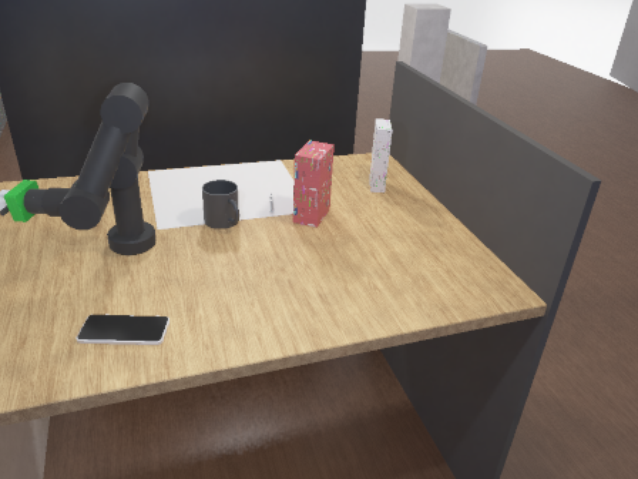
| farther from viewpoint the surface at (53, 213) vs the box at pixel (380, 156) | box at pixel (380, 156) |
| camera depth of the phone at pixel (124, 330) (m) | 0.96 |
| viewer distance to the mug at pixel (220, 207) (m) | 1.25 |
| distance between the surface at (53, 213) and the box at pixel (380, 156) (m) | 0.77 |
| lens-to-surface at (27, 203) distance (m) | 1.07 |
